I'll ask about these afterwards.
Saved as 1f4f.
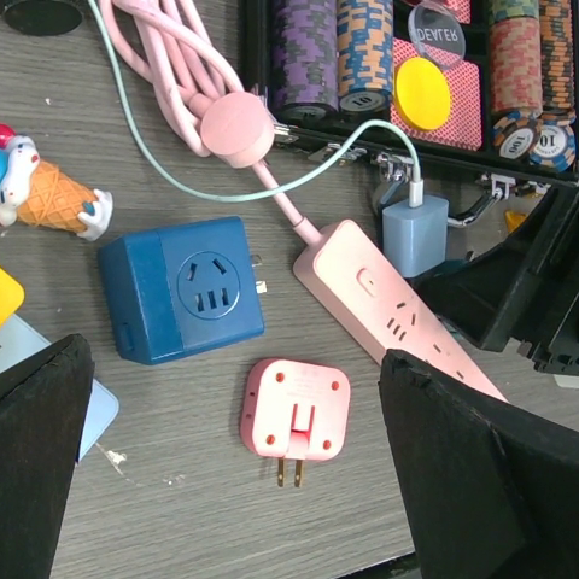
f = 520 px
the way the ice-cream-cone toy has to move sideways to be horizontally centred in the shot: right.
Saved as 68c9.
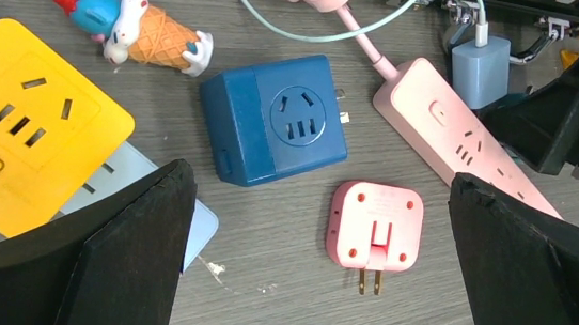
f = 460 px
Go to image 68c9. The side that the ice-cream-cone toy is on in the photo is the left.
